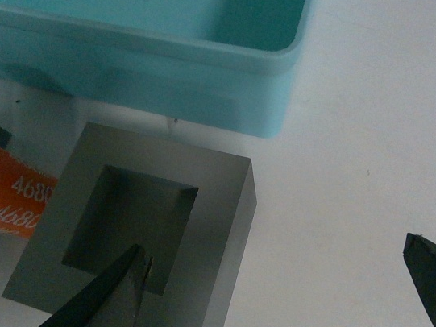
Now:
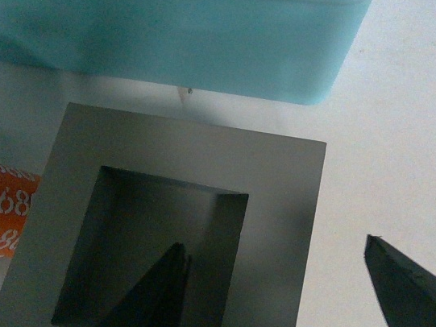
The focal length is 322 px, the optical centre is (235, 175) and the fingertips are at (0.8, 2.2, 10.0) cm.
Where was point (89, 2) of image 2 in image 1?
[99, 55]
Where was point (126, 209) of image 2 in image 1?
[118, 193]
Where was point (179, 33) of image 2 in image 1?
[165, 82]
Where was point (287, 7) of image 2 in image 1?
[232, 74]
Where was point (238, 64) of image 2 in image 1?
[207, 106]
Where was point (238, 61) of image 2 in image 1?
[208, 104]
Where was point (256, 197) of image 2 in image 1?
[202, 190]
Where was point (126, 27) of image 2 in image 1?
[127, 74]
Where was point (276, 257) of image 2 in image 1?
[210, 229]
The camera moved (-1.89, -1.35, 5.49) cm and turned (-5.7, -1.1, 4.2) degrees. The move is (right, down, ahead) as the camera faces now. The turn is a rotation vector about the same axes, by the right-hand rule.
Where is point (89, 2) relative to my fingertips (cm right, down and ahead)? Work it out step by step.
Match in image 1: (99, 55)
Lens distortion: small, but the shift is too small to rely on once the turn is undone
Depth by eye ≈ 12.5 cm
Right of the camera ≈ -5.8 cm
Down from the camera ≈ -6.8 cm
From the fingertips = (right, down, depth) − fingertips = (-5.8, -6.8, 12.5) − (0.8, 2.2, 10.0) = (-6.6, -9.0, 2.5) cm
Between the fingers? no
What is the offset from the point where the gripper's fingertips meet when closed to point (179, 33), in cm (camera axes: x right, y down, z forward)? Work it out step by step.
Match in image 1: (165, 82)
Lens distortion: small
With the camera's turn undone = (165, 82) rotated by (5.7, 1.1, -4.2) degrees = (161, 52)
Disparity in y = 52 − 33 = 19 px
Pixels from centre = 52 − 175 = -123 px
Depth = (focal length × move down − pixels from centre × move ahead) ÷ disparity = (322 × (-1.35) − (-123) × 5.49) ÷ 19 = (-434.7 − (-675.27)) ÷ 19 = 240.57 ÷ 19 = 12.7 cm
Right of the camera = (x − centre x) × depth ÷ focal length = (179 − 235) × 12.7 ÷ 322 = -2.2 cm
Down from the camera = (y − centre y) × depth ÷ focal length = (33 − 175) × 12.7 ÷ 322 = -5.6 cm
From the fingertips = (right, down, depth) − fingertips = (-2.2, -5.6, 12.7) − (0.8, 2.2, 10.0) = (-3.0, -7.8, 2.7) cm
Between the fingers? no
